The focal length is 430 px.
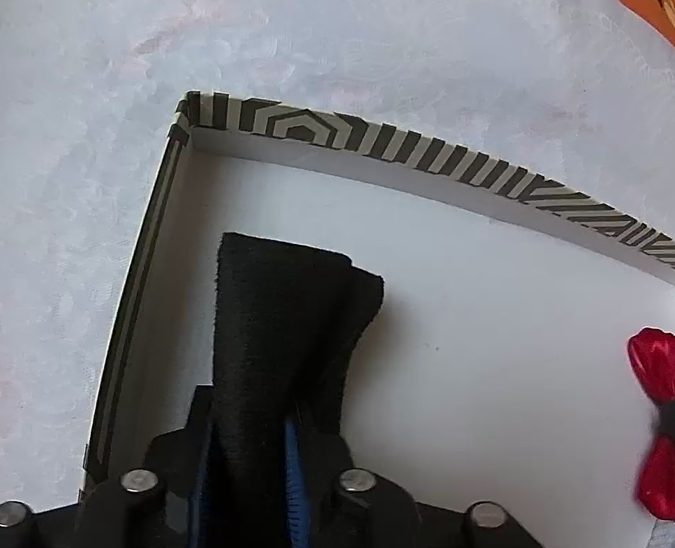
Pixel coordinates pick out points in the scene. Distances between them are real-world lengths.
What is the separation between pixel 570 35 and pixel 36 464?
1.177 feet

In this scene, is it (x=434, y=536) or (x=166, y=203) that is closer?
(x=434, y=536)

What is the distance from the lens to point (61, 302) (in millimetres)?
128

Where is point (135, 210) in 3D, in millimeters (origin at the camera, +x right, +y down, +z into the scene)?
(-75, -25, 148)

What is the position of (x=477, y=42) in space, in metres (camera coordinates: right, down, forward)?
(0.084, -0.128, 0.206)

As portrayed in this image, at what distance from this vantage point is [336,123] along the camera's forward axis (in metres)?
0.149

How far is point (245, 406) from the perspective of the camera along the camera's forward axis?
10.0cm

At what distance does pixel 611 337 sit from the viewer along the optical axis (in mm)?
195

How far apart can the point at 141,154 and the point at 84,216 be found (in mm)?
35

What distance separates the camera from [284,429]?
10.0cm

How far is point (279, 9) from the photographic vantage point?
18.5 centimetres

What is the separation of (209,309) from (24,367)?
0.070 meters

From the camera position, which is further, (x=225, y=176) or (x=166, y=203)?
(x=225, y=176)

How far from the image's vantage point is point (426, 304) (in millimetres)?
167

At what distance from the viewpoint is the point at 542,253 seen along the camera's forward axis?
19.6 centimetres

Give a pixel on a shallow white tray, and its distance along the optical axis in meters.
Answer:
(460, 163), 0.164 meters

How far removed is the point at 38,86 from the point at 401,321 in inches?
7.67

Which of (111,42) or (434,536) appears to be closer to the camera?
(434,536)

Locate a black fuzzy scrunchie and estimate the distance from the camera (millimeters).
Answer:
(286, 323), 116 millimeters
